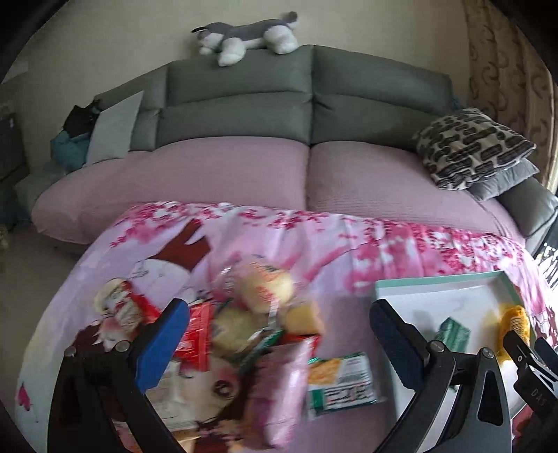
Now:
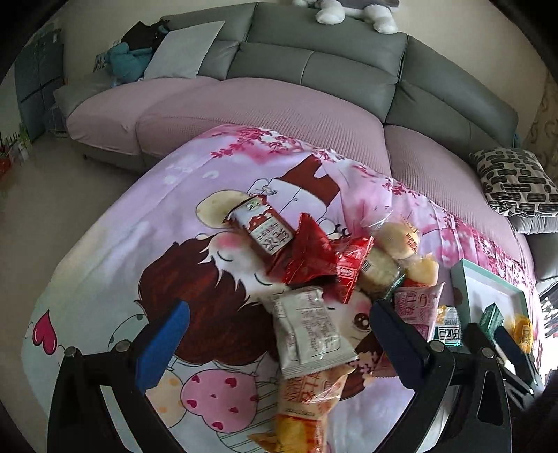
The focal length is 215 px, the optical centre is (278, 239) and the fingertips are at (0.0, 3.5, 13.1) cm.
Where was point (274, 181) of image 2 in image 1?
[147, 260]
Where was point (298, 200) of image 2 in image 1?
[164, 275]
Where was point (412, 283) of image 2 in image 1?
[290, 337]
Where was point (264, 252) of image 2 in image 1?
[125, 332]
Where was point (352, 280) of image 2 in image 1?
[190, 351]
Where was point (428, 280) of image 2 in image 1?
[311, 329]
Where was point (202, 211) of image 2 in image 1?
[96, 301]
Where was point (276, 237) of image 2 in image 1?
[132, 317]
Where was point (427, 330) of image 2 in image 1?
[273, 405]
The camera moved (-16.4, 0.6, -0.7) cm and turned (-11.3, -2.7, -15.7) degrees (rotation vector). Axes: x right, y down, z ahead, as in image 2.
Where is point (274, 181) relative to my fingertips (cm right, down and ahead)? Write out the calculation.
Match in image 1: (147, 260)
Lens distortion: too large to triangulate
Depth by eye ≈ 27.9 cm
Right of the camera ≈ -0.4 cm
Down from the camera ≈ -7.9 cm
Offset = (right, down, depth) − fingertips = (-0.4, -7.9, 27.9) − (0.0, 3.5, 13.1) = (-0.4, -11.4, 14.8) cm
Is that point where the fingertips would close? no
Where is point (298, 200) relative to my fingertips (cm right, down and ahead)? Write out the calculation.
Match in image 1: (164, 275)
Lens distortion: too large to triangulate
Depth by eye ≈ 26.8 cm
Right of the camera ≈ 2.6 cm
Down from the camera ≈ -5.0 cm
Offset = (right, down, depth) − fingertips = (2.6, -5.0, 26.8) − (0.0, 3.5, 13.1) = (2.6, -8.5, 13.7) cm
Is that point where the fingertips would close? no
